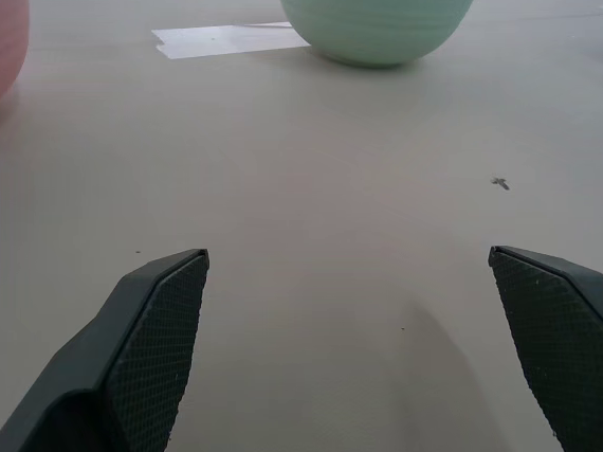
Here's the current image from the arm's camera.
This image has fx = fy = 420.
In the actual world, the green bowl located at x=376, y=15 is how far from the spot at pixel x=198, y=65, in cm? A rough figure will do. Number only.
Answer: 12
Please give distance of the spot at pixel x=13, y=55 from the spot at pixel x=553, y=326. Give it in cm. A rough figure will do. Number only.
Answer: 23
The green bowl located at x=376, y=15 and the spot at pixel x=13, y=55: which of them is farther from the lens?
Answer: green bowl located at x=376, y=15
